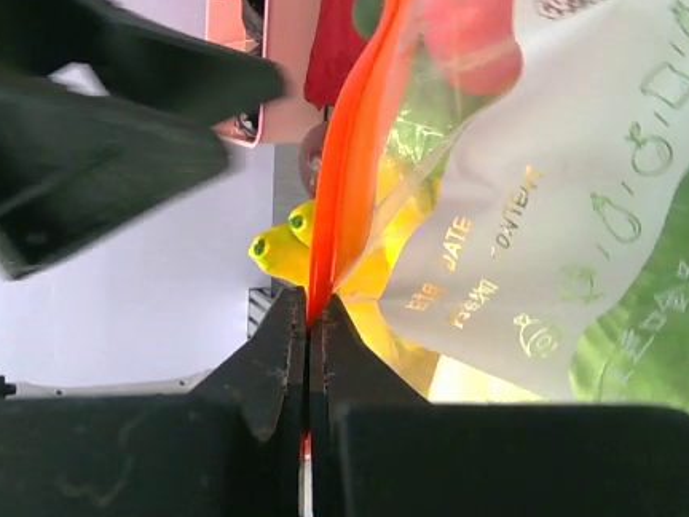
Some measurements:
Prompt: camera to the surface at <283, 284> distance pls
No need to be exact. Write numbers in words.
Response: Eighty-eight centimetres.

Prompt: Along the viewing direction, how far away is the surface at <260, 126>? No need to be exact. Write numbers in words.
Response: Sixty-seven centimetres.

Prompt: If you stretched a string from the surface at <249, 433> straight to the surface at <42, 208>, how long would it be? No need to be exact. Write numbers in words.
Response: Eighteen centimetres.

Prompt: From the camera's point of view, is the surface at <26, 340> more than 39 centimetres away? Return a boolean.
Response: True

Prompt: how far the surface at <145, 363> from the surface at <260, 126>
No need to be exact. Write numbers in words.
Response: Forty-three centimetres.

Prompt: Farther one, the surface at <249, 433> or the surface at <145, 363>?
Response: The surface at <145, 363>.

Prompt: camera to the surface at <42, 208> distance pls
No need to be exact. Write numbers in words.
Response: Twenty centimetres.

